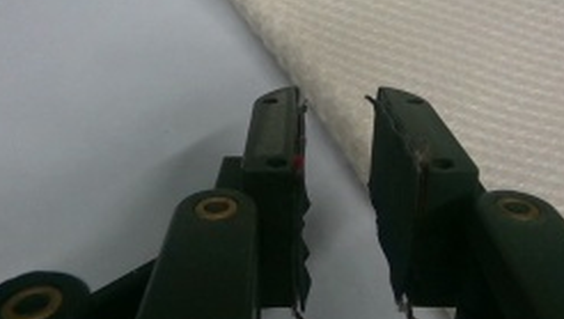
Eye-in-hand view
- Now find how far the surface at x=257, y=157 is from the surface at x=351, y=74. Use millimetres. Tell me briefly.
- 70 mm or so.
- camera to the surface at x=221, y=47 distance pls
Use millimetres. Tell me briefly.
- The surface at x=221, y=47 sits about 145 mm away.
- Tell me the distance from the viewpoint to the surface at x=5, y=154. Use millimetres. Tell me briefly.
- I'd say 130 mm.
- Quick sanity check: the surface at x=358, y=10 more than 80 mm out from the camera?
- yes
- How far is the surface at x=74, y=253 from me, looking through this camera, in millimetres? Tell me briefly.
- 124 mm from the camera.
- distance camera the surface at x=471, y=115
Use millimetres. Tell me briefly.
- I'd say 142 mm.
- Tell me if the surface at x=257, y=157 is beyond 200 mm from the camera.
- no
